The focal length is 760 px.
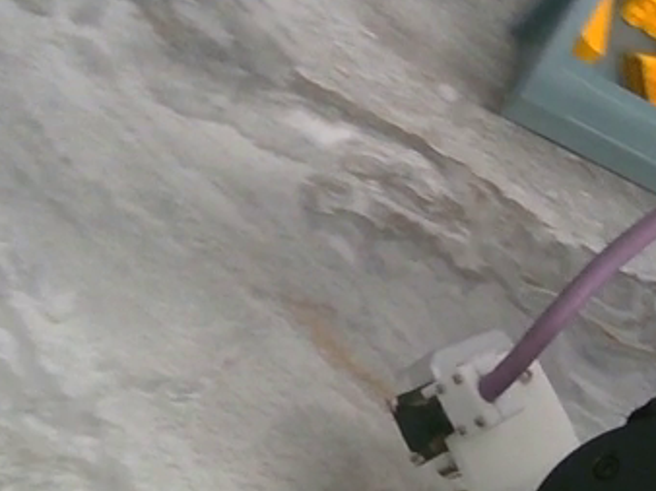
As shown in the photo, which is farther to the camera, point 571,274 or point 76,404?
point 571,274

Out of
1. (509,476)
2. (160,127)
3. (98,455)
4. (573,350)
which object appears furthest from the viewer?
(573,350)

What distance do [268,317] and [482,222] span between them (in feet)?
0.424

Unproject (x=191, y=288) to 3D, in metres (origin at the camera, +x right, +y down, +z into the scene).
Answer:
(-0.061, 0.020, 0.350)

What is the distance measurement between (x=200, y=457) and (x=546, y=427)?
0.522ft

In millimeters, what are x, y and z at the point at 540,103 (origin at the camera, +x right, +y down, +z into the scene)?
(108, -72, 381)

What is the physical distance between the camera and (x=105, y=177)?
1.162 ft

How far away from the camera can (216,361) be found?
0.343 m

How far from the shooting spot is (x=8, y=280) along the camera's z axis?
32.8 centimetres

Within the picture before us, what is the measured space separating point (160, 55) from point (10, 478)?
0.670ft

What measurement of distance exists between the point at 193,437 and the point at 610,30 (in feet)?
1.152

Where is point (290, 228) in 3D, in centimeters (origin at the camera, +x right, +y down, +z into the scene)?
(-1.8, -0.8, 37.3)

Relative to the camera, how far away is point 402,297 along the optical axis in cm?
37.8

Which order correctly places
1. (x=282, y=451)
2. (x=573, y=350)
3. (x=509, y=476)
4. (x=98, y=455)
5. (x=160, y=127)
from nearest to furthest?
1. (x=509, y=476)
2. (x=98, y=455)
3. (x=282, y=451)
4. (x=160, y=127)
5. (x=573, y=350)

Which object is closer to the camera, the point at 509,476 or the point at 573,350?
the point at 509,476

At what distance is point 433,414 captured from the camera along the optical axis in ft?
0.789

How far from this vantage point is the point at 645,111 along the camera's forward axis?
1.259ft

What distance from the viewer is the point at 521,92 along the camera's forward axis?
15.02 inches

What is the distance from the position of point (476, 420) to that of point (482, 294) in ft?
0.552

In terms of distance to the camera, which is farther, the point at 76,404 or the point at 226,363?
the point at 226,363

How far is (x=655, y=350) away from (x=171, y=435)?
0.870 feet

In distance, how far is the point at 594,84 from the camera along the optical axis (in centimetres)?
37.7

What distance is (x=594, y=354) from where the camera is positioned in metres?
0.401
